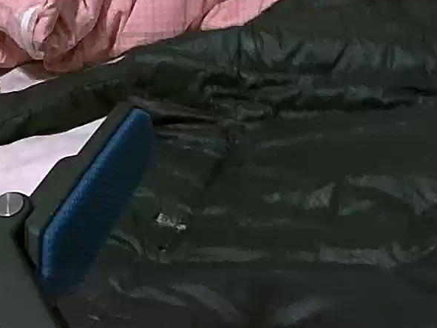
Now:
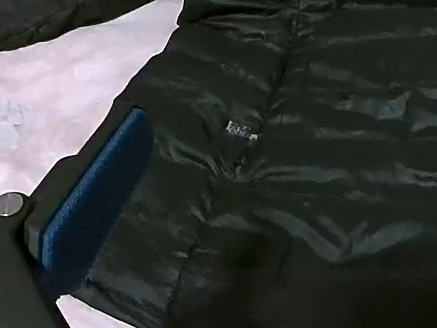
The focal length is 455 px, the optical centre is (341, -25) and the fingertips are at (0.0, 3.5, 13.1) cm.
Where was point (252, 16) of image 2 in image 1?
[192, 126]
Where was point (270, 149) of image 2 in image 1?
[195, 235]
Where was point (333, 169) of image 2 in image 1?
[255, 251]
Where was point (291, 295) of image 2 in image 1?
out of view
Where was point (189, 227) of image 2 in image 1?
[106, 295]
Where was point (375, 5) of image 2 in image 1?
[311, 112]
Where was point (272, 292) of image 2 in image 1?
out of view
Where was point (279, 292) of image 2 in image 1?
out of view
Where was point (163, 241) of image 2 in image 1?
[78, 305]
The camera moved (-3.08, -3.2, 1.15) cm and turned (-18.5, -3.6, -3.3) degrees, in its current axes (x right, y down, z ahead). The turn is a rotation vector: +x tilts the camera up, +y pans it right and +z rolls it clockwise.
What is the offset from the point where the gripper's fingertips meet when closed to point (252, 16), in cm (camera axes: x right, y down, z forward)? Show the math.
Same point in image 1: (192, 126)
Lens distortion: too large to triangulate
Depth by eye ≈ 35.4 cm
Right of the camera = (x - centre x) · depth / focal length = (252 - 341) · 35.4 / 455 = -6.9 cm
Down from the camera = (y - centre y) · depth / focal length = (16 - (-25)) · 35.4 / 455 = 3.2 cm
Offset = (right, down, depth) - fingertips = (-6.9, 3.2, 35.4) - (0.0, 3.5, 13.1) = (-6.9, -0.3, 22.3) cm
Between the fingers? no
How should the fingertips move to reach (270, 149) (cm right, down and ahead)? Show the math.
Same point in image 1: (195, 235)
Lens distortion: too large to triangulate
Depth by eye ≈ 23.0 cm
Right of the camera ≈ -3.8 cm
Down from the camera ≈ 9.3 cm
Offset = (right, down, depth) - fingertips = (-3.8, 9.3, 23.0) - (0.0, 3.5, 13.1) = (-3.8, 5.8, 9.9) cm
Between the fingers? no
